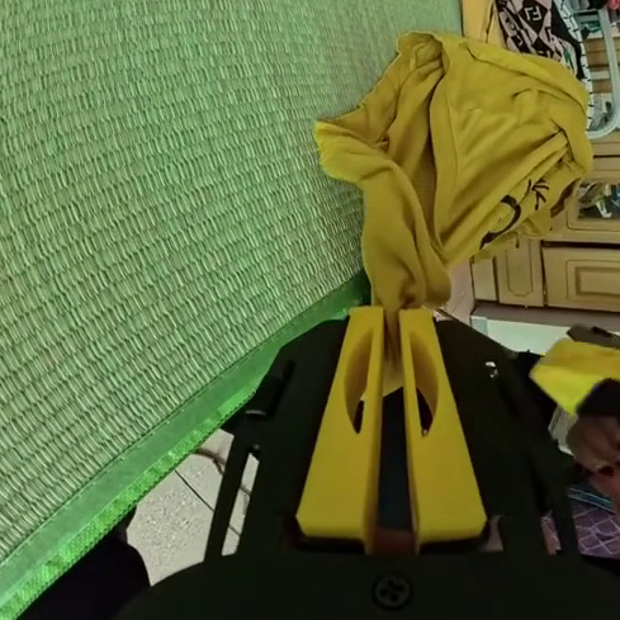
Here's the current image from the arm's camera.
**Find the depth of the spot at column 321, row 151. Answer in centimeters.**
The depth is 23.9 cm.

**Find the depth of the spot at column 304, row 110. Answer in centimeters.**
The depth is 24.6 cm.

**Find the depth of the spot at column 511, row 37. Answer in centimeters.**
The depth is 40.5 cm.

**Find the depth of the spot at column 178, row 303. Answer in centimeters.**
The depth is 19.8 cm.

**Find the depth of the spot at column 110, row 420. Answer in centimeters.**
The depth is 17.3 cm.

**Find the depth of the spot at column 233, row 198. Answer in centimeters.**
The depth is 21.7 cm.

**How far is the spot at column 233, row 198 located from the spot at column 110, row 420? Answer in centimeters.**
Close to 14.4 cm.

